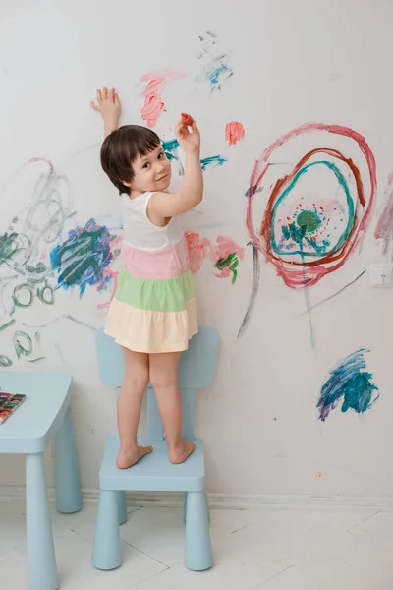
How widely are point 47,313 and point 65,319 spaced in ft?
0.19

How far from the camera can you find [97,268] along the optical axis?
1.99m

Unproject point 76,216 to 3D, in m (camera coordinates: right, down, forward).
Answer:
(-0.35, -0.23, 1.96)

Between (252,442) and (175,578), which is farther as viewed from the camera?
(252,442)

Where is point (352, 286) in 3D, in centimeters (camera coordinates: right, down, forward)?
(46, -2, 198)

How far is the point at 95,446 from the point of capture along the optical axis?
2117mm

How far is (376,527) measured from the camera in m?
2.02

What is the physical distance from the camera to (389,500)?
2107 millimetres

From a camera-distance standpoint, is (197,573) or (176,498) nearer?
(197,573)

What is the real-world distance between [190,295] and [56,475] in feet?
2.38

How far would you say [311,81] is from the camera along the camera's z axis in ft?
6.11

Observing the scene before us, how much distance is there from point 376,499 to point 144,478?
79 centimetres

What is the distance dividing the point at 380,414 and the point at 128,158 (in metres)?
1.09

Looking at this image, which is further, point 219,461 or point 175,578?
point 219,461

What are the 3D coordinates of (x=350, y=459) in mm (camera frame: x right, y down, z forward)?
(481, 515, 2090)

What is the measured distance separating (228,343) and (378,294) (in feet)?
1.55

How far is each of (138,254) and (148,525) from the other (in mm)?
840

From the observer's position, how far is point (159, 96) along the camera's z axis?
1878 millimetres

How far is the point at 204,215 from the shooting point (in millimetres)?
1943

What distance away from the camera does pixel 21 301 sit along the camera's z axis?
2.04 meters

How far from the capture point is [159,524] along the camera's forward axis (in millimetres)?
2039
